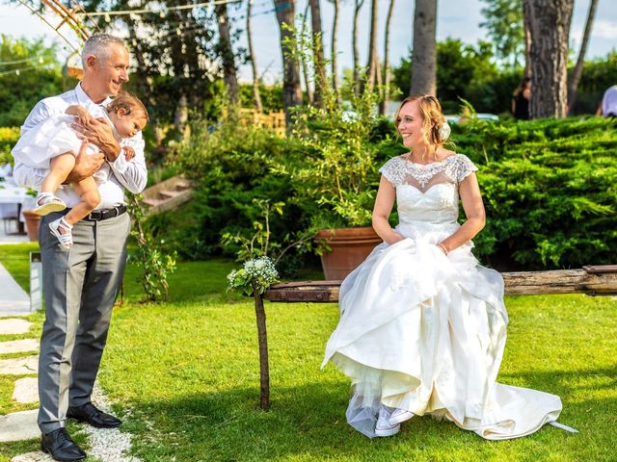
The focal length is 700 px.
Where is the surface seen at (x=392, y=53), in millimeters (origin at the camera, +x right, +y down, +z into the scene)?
(3216, -6781, 26719)

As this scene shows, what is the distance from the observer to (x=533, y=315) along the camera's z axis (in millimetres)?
6379

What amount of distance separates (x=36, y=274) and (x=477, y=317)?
16.0 feet

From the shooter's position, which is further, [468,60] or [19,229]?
[468,60]

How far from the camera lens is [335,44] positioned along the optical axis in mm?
20828

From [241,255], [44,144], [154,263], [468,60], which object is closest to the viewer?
[44,144]

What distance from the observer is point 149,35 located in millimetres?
15250

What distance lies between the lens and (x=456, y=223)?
160 inches

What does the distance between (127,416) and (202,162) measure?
7636mm

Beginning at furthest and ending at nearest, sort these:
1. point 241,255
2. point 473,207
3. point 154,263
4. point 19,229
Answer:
point 19,229, point 154,263, point 241,255, point 473,207

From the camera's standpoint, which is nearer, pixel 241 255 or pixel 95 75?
pixel 95 75

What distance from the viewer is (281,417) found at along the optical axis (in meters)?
4.00

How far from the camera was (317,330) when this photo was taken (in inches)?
237

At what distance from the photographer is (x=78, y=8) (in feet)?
24.0

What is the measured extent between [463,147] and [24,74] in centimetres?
4404

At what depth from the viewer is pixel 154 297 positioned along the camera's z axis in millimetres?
7309

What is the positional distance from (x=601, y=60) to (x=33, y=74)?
113 ft

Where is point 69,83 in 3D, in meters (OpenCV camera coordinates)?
(-8.34, -5.17, 24.50)

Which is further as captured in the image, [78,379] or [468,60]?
[468,60]

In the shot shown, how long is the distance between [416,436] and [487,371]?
1.64 feet

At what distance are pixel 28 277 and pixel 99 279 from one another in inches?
230

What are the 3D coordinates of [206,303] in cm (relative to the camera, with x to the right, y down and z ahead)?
(-104, 74, 717)

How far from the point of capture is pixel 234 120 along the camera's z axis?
12836 mm
